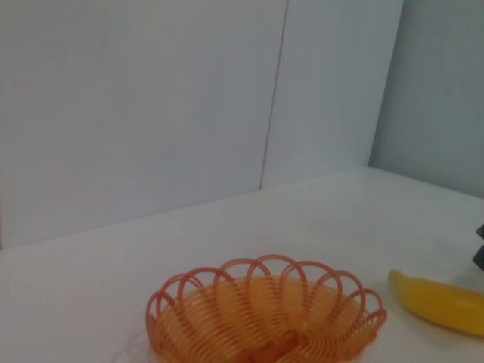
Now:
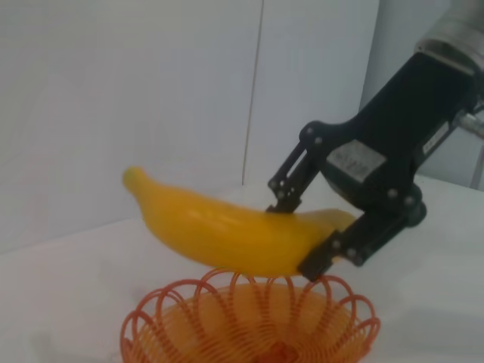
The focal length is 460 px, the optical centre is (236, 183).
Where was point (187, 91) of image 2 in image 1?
[210, 96]
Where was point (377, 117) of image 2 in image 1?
moved
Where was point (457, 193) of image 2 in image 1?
[472, 204]
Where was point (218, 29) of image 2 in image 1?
[241, 38]
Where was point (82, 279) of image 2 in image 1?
[107, 267]
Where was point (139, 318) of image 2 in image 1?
[162, 299]
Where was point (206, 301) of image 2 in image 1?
[224, 288]
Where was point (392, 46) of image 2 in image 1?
[410, 58]
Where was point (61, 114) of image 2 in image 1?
[93, 114]
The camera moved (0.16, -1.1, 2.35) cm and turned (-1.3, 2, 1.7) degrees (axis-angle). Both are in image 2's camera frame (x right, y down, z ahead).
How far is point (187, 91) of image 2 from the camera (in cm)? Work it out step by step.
Same point in image 1: (210, 96)
Lens distortion: small
Corrected for the turn = (210, 96) rotated by (1.3, -2, -1.7) degrees = (191, 86)
Shift in y = 86 - 91 = -5 px, too small to triangulate
Estimated depth ≈ 55.6 cm
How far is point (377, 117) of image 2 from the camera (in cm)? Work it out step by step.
Same point in image 1: it moved, so can't triangulate
Estimated depth ≈ 25.6 cm
